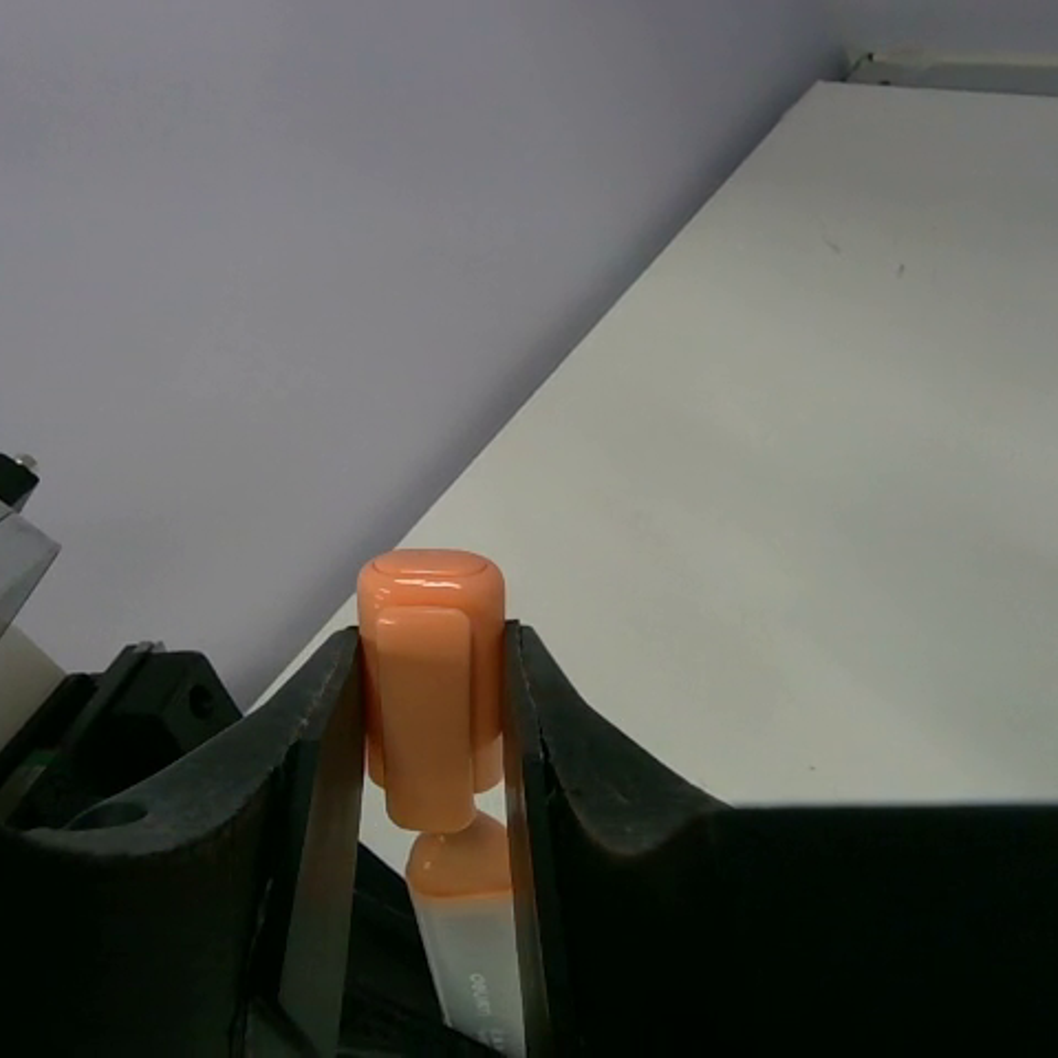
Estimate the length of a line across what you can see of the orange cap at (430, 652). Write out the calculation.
Physical size ~ 4.8 cm
Edges: (430, 552), (430, 832)
Size in the image = 832 - 552 = 280 px
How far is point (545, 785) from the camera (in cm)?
8.2
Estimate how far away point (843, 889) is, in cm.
3.2
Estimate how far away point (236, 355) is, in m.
0.55
